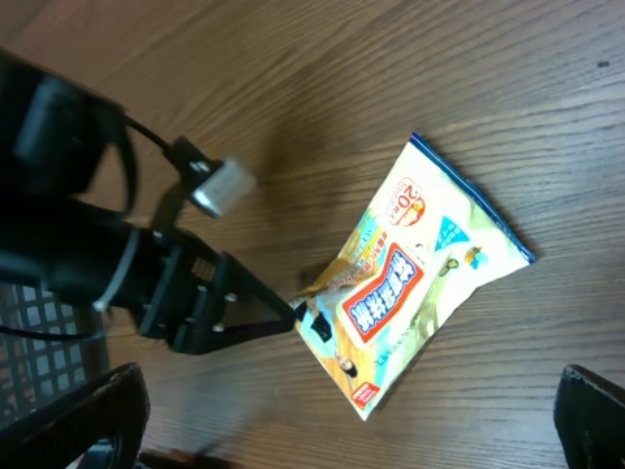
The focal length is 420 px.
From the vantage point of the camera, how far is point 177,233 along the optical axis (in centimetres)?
30.3

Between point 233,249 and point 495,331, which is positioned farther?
point 233,249

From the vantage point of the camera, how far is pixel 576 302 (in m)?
0.293

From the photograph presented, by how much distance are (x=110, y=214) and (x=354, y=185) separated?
20.8cm

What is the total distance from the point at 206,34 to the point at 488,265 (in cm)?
40.9

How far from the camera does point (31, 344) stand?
0.645 metres

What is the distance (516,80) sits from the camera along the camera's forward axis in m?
0.301

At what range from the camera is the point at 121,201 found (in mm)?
657

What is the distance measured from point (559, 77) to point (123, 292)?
33.1cm

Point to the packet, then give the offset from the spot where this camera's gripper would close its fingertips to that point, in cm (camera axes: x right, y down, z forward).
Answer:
(412, 282), offset (7.4, 0.5, 24.8)

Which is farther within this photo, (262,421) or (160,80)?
(160,80)

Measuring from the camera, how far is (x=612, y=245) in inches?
10.81

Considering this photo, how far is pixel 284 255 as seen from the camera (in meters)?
0.466

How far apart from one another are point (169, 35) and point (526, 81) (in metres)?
0.439

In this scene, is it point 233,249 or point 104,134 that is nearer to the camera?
point 104,134

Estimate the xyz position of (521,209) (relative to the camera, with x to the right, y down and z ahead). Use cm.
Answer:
(16.0, -1.9, 30.9)

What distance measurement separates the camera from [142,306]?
0.952 ft

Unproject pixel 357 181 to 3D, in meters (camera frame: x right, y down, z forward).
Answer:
(0.043, -0.050, 0.398)
